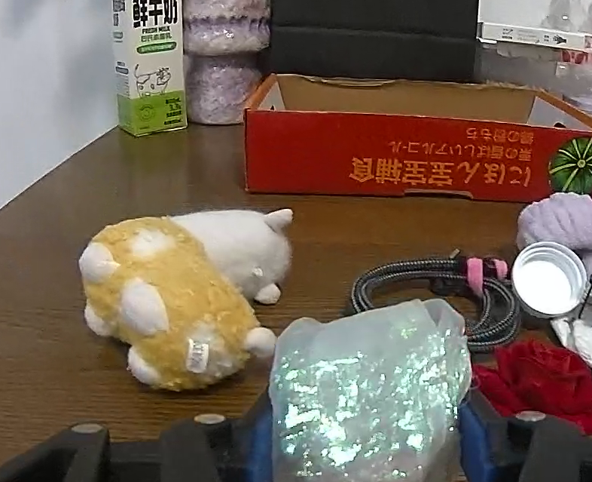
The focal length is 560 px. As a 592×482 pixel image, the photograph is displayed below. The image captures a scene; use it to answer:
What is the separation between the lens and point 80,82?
2.711ft

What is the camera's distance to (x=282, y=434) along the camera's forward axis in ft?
0.40

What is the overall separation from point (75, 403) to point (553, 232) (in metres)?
0.27

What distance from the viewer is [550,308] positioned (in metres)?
0.27

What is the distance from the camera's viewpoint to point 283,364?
0.438ft

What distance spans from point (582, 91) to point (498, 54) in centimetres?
16.1

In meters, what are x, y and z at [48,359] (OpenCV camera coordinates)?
(-0.128, 0.059, 0.264)

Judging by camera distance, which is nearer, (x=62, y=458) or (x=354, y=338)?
(x=62, y=458)

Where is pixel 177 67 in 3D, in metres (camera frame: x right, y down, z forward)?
(-0.152, -0.215, 0.671)

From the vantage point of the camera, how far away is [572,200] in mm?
319

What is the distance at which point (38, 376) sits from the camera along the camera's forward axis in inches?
9.94

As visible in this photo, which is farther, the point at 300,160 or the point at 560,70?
the point at 560,70

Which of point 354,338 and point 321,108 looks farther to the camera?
point 321,108

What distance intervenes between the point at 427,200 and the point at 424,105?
235 millimetres

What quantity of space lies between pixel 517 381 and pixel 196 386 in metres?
0.13

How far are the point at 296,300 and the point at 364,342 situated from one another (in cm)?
18.1

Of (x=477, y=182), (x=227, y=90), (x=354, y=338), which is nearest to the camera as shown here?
(x=354, y=338)

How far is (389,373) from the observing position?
0.13 m

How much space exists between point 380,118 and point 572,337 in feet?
0.80

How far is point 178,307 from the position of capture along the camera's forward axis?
0.22 m

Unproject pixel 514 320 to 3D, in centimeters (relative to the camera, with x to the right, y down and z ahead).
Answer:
(10.9, 4.0, 26.6)

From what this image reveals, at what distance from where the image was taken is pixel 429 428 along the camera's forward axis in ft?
0.40

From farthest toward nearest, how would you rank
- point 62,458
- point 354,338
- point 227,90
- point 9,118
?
point 9,118
point 227,90
point 354,338
point 62,458
